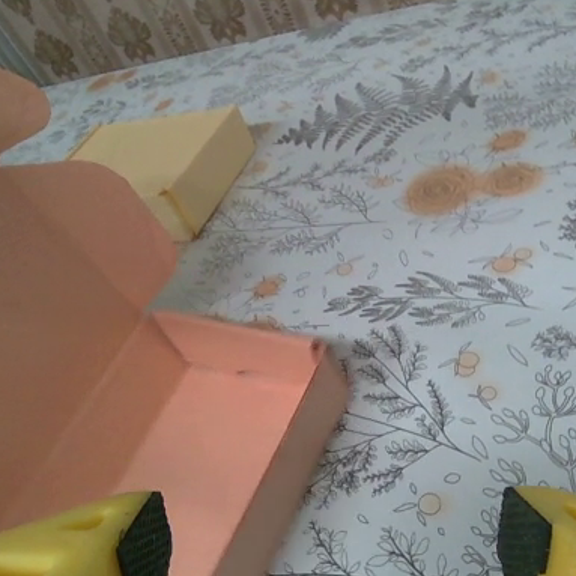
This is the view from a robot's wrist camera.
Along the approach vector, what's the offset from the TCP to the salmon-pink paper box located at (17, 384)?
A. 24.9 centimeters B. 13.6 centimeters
B. 13.6 centimeters
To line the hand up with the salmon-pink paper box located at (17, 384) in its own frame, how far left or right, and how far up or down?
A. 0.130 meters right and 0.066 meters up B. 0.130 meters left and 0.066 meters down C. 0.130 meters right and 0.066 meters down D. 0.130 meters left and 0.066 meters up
B. 0.130 meters left and 0.066 meters down
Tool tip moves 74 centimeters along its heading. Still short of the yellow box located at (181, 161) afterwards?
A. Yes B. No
B. No
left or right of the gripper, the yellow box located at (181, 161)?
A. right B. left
B. left
